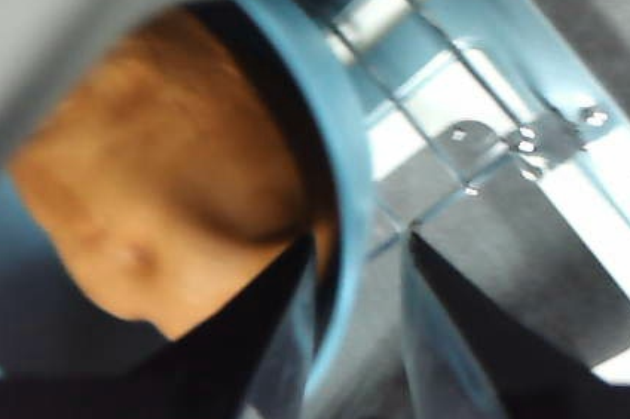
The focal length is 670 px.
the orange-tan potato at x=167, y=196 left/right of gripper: left
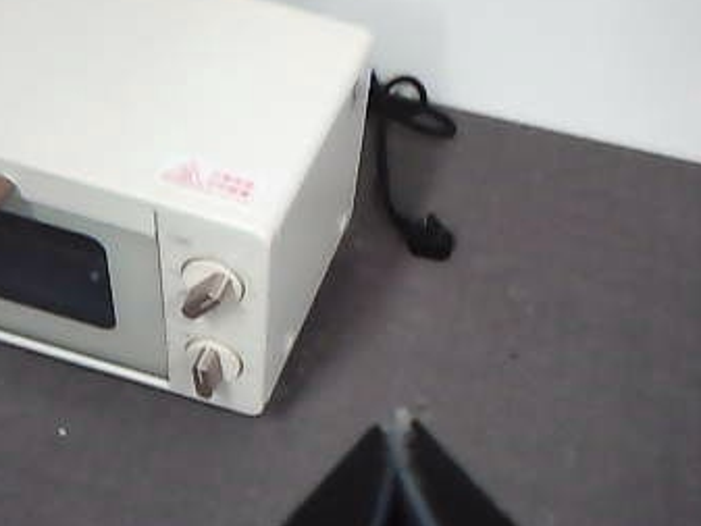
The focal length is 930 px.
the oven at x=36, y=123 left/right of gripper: left
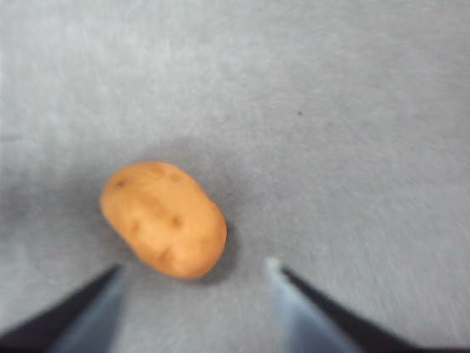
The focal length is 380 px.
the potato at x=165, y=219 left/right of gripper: left
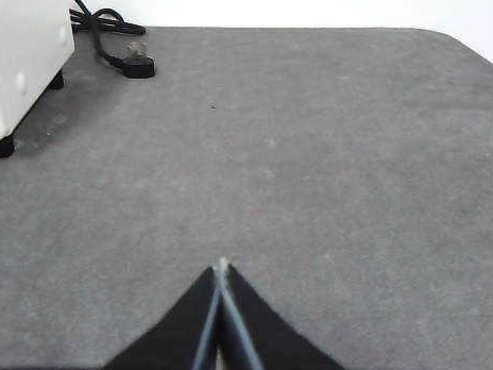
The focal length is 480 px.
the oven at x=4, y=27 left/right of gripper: left
